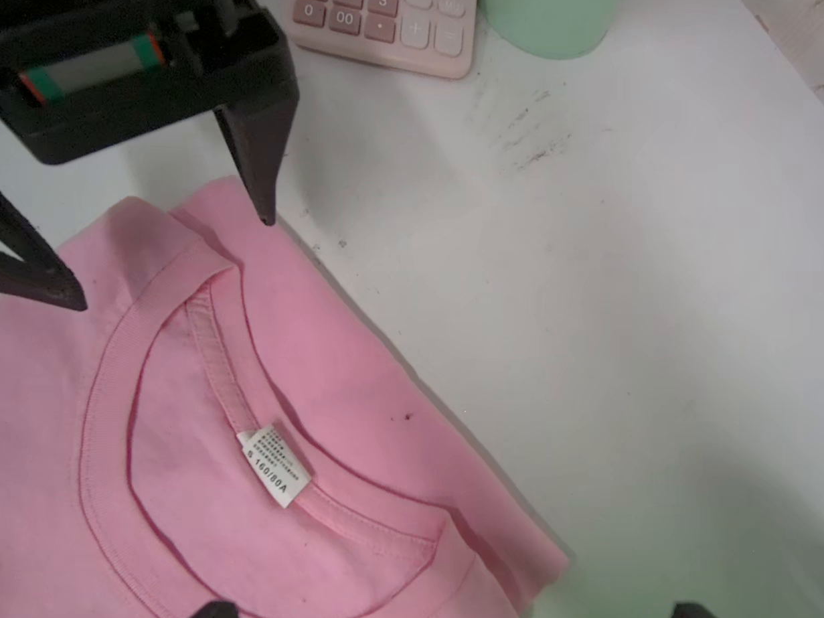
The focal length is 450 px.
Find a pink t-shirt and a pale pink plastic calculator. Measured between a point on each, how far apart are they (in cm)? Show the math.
Pink t-shirt: pixel (35, 499), depth: about 19.2 cm
Pale pink plastic calculator: pixel (396, 19), depth: about 28.1 cm
Difference across the image: about 29.4 cm
Depth difference = 28.1 - 19.2 = 8.9 cm
Distance = sqrt(difference across the image^2 + depth difference^2) = sqrt(29.4^2 + 8.9^2) = 30.7 cm
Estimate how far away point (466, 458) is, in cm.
22.9
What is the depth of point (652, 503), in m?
0.241
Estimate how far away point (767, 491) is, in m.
0.256
